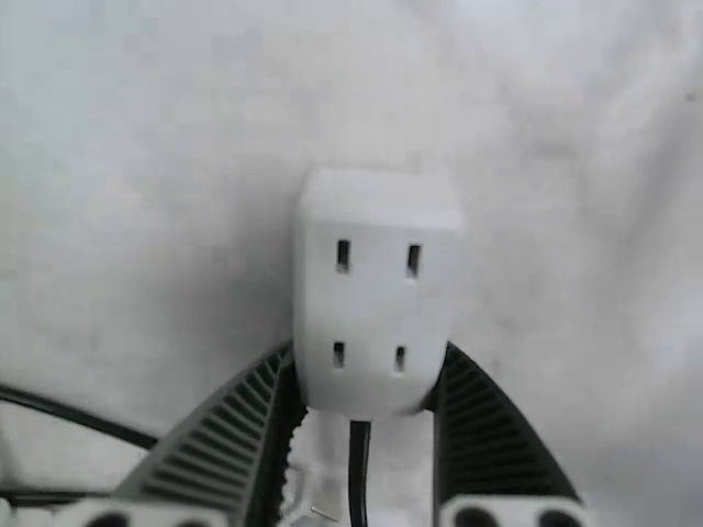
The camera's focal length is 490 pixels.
Q1. Which has more distance from the camera: the point at (x=621, y=288) or the white outlet block at (x=377, y=290)? Format: JSON
A1. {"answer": "point at (x=621, y=288)"}

Q2. Which has more distance from the camera: the point at (x=685, y=384) or the point at (x=605, y=138)? Format: JSON
A2. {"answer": "point at (x=685, y=384)"}

Q3. Which has more distance from the camera: the point at (x=54, y=343) or the point at (x=422, y=111)? Format: JSON
A3. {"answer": "point at (x=54, y=343)"}

Q4. Camera distance of the point at (x=123, y=494)? Answer in metres. Format: JSON
A4. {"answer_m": 0.079}

Q5. What's the distance to the point at (x=417, y=214) from the camera position? Answer in metres. Format: JSON
A5. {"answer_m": 0.090}

